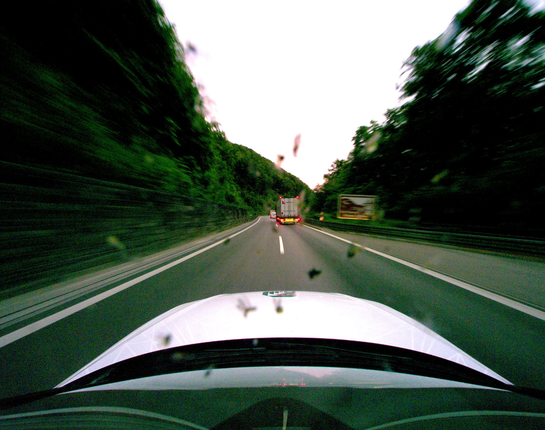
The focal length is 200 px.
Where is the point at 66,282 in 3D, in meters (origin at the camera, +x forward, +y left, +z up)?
(4.70, 4.83, -1.57)

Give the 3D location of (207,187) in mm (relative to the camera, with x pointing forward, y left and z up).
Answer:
(23448, 7891, 3035)

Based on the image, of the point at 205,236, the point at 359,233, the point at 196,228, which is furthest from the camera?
the point at 359,233

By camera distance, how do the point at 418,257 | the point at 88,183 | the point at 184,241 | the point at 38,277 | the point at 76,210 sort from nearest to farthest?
the point at 38,277 < the point at 76,210 < the point at 88,183 < the point at 418,257 < the point at 184,241

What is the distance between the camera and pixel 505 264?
6.94 metres

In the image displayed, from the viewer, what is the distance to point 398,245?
10.6 m

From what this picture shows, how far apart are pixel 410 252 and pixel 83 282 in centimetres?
1073

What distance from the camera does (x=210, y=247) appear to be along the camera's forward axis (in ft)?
32.6

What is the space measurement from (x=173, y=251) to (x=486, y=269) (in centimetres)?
1084

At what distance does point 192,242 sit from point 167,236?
2574 mm

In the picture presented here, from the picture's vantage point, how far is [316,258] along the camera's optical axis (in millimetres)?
7043

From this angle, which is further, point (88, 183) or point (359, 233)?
point (359, 233)

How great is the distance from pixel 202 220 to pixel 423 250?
12341 mm

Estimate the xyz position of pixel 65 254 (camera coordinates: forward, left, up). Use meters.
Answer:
(4.75, 4.91, -0.93)

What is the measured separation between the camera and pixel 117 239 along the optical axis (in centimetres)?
630

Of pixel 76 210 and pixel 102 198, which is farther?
pixel 102 198

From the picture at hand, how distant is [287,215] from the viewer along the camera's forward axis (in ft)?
93.2

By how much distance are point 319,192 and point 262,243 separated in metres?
32.7

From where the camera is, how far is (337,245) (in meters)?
9.78

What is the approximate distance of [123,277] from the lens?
5335 millimetres

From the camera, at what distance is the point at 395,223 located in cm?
2012

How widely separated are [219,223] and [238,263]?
11.8 metres

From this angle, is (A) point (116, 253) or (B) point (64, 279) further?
(A) point (116, 253)
